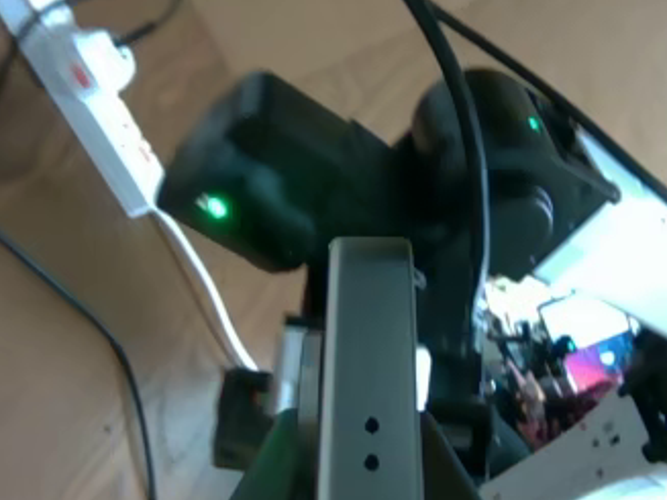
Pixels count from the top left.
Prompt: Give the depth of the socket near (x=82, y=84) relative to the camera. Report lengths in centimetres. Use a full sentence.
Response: Measured from the camera, the socket near (x=82, y=84) is 51.4cm away.

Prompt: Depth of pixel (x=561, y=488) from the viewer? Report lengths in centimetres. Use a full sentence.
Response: The camera is separated from pixel (x=561, y=488) by 43.7cm.

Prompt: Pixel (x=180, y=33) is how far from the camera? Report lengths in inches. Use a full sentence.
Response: Pixel (x=180, y=33) sits 32.8in from the camera.

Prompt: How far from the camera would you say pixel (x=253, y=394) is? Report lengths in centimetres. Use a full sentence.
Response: In this image, the depth of pixel (x=253, y=394) is roughly 24.0cm.

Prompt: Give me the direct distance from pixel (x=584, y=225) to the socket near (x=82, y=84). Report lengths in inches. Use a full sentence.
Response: The distance from pixel (x=584, y=225) to the socket near (x=82, y=84) is 15.8in.

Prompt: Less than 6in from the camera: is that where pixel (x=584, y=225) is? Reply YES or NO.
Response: NO

